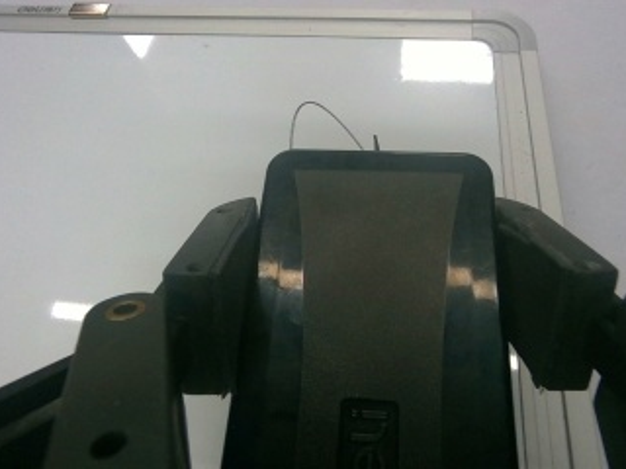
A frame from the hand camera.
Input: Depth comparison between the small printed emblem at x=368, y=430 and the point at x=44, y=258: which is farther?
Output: the point at x=44, y=258
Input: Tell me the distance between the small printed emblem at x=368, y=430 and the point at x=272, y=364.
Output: 20mm
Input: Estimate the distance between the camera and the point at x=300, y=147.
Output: 163mm
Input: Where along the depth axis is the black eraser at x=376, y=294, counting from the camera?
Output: 78mm
